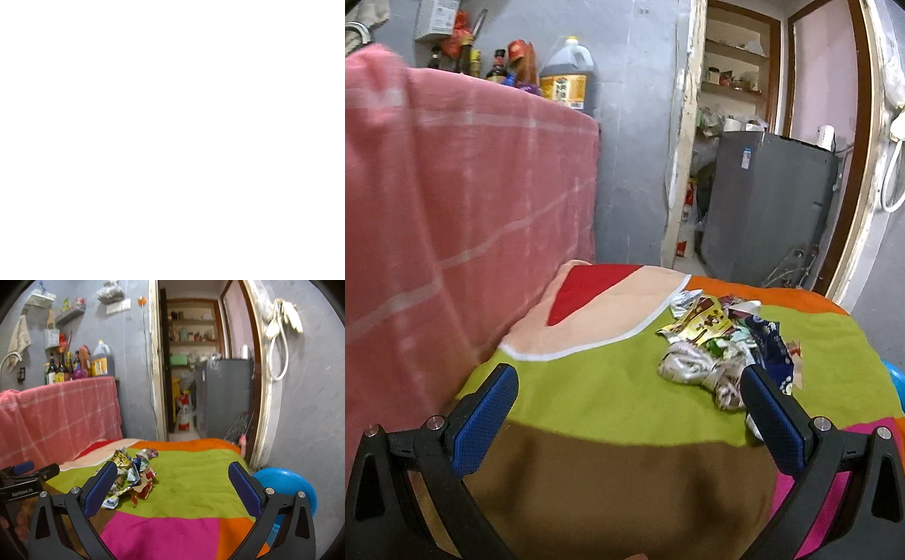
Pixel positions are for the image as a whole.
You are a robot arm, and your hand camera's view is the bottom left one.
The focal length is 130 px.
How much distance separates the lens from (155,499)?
8.23 inches

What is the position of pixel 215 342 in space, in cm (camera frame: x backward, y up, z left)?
(-166.6, 124.8, -68.3)

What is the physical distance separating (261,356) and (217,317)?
145.2 centimetres

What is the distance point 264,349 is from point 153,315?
0.726 m

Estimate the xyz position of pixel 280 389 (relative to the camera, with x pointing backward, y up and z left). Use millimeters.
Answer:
(-639, 228, -724)

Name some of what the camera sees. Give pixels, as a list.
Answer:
- round blue plastic basin (286, 484)

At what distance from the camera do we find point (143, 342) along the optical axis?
642 mm

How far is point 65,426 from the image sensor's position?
32.0 centimetres

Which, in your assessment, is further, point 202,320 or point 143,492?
point 202,320

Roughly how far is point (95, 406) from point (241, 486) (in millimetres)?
562

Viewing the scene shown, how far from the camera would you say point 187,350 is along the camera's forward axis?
1784 mm

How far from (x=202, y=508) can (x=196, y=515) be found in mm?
16

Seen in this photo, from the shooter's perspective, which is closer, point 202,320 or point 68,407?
point 68,407

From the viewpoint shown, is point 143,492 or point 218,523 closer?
point 218,523

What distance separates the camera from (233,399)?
1.073 metres

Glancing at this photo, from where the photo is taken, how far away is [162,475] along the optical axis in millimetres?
275

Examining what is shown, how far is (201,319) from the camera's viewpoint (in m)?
1.533

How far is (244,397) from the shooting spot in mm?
1059
